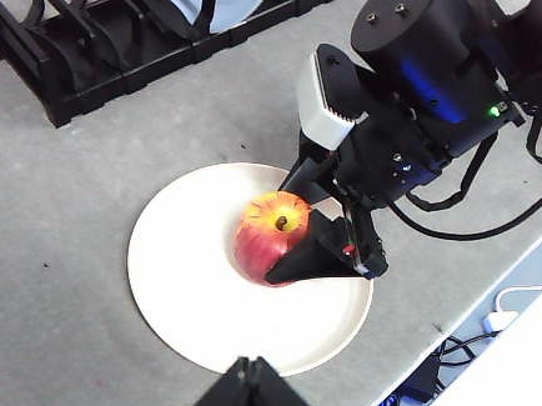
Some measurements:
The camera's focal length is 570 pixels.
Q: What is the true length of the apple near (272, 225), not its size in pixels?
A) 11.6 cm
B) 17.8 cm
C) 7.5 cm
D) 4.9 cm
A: C
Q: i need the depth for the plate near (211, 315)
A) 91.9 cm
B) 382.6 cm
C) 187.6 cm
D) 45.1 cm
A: D
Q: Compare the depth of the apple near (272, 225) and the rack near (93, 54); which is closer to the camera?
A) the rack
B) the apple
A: B
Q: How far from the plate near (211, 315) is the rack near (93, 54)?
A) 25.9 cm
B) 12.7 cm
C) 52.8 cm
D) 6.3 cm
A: A
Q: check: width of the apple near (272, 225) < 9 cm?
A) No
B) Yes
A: B
